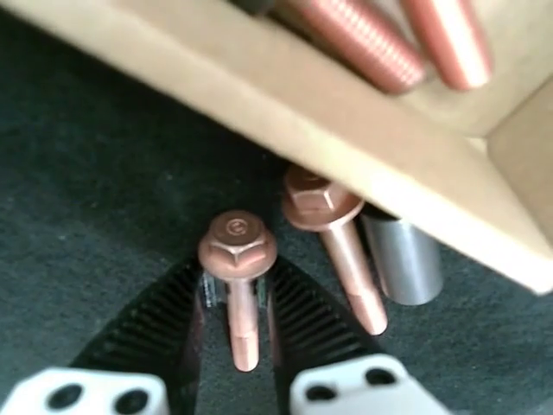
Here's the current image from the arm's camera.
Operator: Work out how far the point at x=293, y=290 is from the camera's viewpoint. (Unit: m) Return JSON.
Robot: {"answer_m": 0.102}
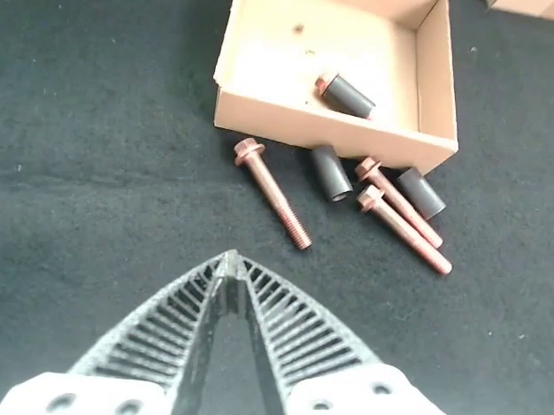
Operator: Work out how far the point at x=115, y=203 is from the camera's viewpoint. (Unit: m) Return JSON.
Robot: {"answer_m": 0.213}
